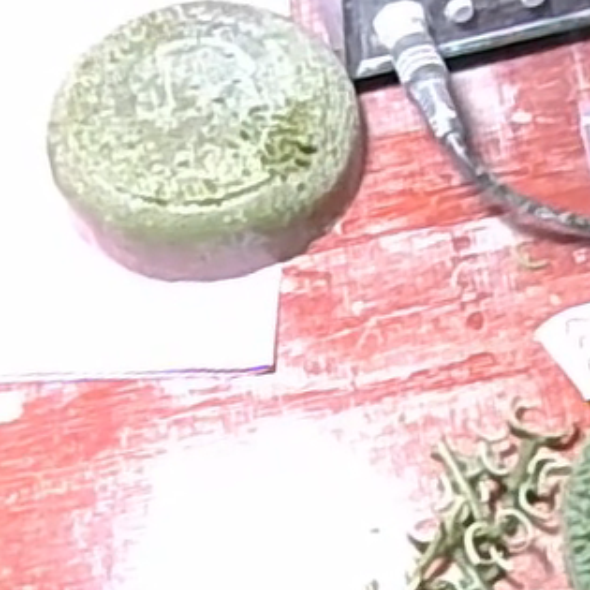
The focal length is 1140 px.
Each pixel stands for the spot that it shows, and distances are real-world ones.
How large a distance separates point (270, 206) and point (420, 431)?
0.088m

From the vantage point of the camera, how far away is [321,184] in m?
0.385

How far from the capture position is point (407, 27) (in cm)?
39.9

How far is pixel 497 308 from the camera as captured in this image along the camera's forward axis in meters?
0.380

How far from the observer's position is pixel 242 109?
1.272 feet

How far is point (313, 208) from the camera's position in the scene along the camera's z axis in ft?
1.266

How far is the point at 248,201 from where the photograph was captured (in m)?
0.375

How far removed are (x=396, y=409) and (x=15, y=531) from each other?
0.399ft

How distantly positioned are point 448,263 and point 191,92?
0.345ft

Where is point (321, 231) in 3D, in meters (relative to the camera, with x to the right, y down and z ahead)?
(0.009, -0.022, 0.398)

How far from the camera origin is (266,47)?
0.402 meters

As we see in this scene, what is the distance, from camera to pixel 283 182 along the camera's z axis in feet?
1.239

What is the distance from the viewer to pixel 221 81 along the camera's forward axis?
394 mm

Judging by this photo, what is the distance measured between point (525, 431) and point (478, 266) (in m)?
0.064

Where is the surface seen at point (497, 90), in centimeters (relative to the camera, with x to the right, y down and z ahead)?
(7.7, -7.8, 42.9)

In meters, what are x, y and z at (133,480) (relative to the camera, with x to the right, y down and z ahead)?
(-0.049, 0.058, 0.362)

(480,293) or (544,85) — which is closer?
(480,293)

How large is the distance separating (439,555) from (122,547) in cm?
9.5
